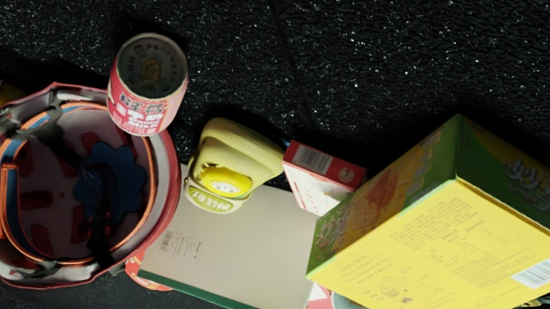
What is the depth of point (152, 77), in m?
0.691
